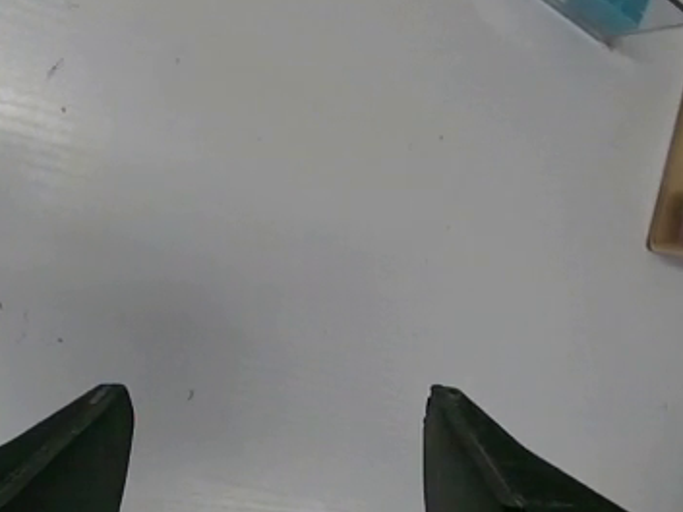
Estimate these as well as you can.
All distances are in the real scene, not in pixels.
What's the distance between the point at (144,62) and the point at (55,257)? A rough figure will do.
That's roughly 89 mm.

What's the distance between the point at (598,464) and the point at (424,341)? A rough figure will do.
That's roughly 150 mm.

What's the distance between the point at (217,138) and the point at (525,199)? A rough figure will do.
That's roughly 168 mm.

